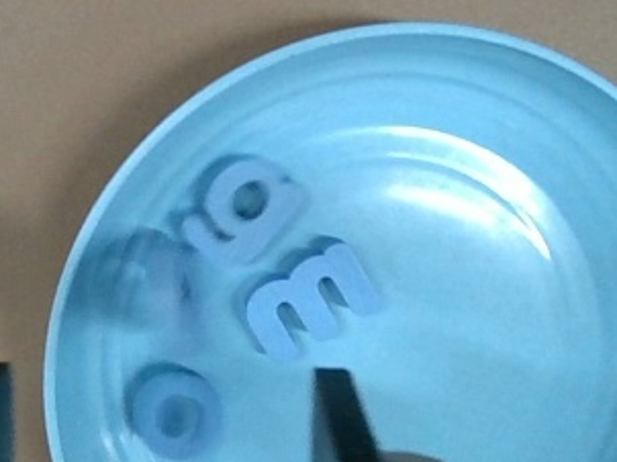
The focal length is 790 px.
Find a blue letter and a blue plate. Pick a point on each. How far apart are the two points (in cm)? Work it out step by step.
Blue letter: pixel (150, 276), depth ≈ 22.4 cm
Blue plate: pixel (613, 158), depth ≈ 22.2 cm
Difference across the image ≈ 13.5 cm
Depth difference = 22.4 − 22.2 = 0.2 cm
Distance = √(difference across the image² + depth difference²) = √(13.5² + 0.2²) = 13.5 cm
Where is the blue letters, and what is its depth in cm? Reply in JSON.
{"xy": [256, 293], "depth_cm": 22.3}
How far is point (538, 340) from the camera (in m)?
0.237
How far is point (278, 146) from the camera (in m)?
0.224
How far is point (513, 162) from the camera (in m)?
0.229
